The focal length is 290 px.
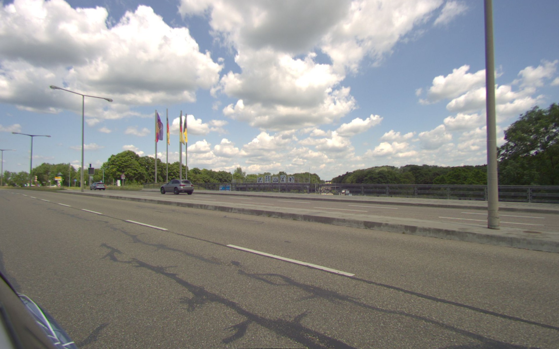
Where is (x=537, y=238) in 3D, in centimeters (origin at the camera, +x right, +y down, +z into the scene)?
(499, 119, 552)

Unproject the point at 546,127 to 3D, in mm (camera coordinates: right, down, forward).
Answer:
(17240, -2832, 18484)

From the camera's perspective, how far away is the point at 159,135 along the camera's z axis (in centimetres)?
7481

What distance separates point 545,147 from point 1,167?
107m

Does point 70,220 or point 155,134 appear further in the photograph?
point 155,134

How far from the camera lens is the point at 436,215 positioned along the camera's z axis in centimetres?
1208

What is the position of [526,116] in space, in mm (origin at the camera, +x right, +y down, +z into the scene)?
(18053, -3977, 20868)

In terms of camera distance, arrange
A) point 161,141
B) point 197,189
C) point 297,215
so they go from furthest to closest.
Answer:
point 161,141 → point 197,189 → point 297,215

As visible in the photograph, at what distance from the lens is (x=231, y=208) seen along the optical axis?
39.1 ft

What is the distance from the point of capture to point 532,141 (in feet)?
61.7

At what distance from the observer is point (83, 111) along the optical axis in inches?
1212

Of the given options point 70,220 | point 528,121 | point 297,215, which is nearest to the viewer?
point 297,215

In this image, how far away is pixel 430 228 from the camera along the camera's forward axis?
680 centimetres

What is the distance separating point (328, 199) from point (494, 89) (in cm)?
1748

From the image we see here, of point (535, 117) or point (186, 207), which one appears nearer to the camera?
point (186, 207)

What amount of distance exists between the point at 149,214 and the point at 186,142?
69.7 meters

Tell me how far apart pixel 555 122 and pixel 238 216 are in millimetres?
22365

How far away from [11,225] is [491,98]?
14448 mm

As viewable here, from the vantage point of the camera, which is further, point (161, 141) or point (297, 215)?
point (161, 141)

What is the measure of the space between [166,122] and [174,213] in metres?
67.3

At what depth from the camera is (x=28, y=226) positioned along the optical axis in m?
9.56

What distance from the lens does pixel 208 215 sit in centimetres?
1140

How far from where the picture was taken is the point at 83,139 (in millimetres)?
30702
